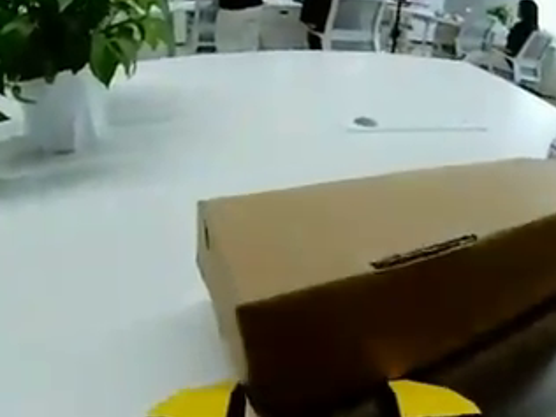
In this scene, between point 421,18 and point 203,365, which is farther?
point 421,18

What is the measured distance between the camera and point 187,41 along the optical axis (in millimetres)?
3015

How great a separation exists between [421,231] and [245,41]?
287.8 centimetres

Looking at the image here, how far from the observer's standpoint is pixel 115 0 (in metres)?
0.447

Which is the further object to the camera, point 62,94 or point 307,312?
point 62,94

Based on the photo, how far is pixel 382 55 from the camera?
1.083m

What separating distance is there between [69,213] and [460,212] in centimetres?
39.6

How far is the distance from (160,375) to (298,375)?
16.8 centimetres

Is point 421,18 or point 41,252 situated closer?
point 41,252

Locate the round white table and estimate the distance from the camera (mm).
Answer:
(4, 329), 244 mm

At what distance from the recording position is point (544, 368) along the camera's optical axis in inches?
8.44

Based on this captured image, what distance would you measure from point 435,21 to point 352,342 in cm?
424.8

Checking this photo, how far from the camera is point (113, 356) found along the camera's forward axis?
9.37 inches

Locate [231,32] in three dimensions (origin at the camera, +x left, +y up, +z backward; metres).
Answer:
(0.379, 1.336, -2.604)

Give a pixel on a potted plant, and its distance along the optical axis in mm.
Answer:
(57, 30), 358 mm

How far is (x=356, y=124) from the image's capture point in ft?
1.907

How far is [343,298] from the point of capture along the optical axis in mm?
97

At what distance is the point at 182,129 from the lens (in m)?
0.558

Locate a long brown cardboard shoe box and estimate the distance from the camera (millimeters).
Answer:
[444,241], 110 millimeters

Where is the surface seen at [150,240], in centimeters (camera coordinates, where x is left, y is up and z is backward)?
(12.4, -3.0, -34.4)
